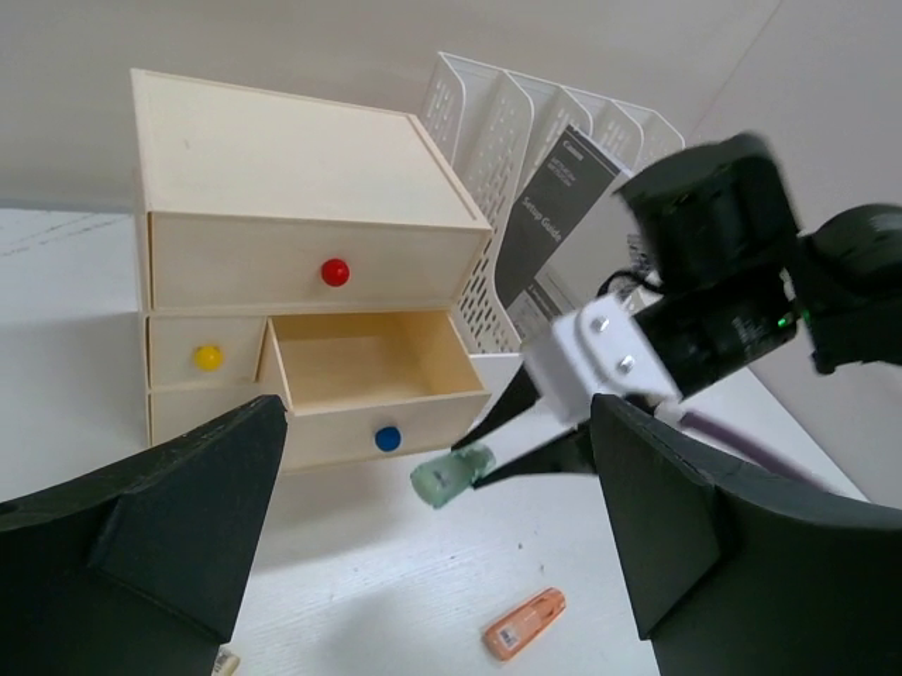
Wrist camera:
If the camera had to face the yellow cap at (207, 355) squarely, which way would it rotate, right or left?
Left.

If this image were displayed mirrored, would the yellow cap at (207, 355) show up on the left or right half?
Right.

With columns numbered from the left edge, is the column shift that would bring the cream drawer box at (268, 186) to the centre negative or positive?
Positive.

